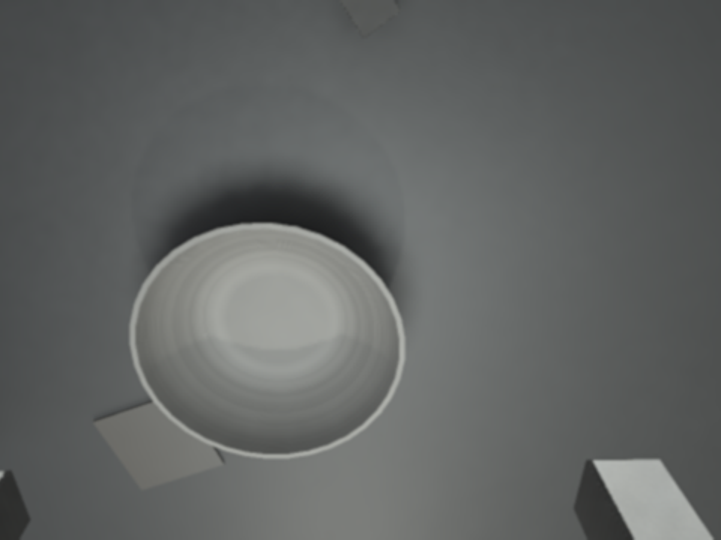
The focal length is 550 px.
How much reach is still needed along the approach axis to get level with the tile seen at 155,446?
Answer:
About 22.1 cm.
Estimate the straight-line distance from the gripper tips to the bowl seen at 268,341.
Answer:
About 25.6 cm.
Relative to the gripper, is the tile seen at 155,446 on the left?
Answer:
Yes.
Q: lateral offset of the surface at 39,440 from the end effector's fingertips.
Answer:
Left 21.0 cm.
